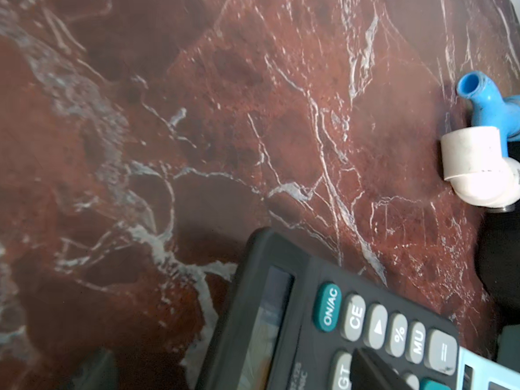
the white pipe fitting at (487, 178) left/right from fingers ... 0.17m to the right
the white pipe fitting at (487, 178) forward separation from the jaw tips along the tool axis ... 0.12m
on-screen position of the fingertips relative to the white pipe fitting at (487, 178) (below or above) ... below
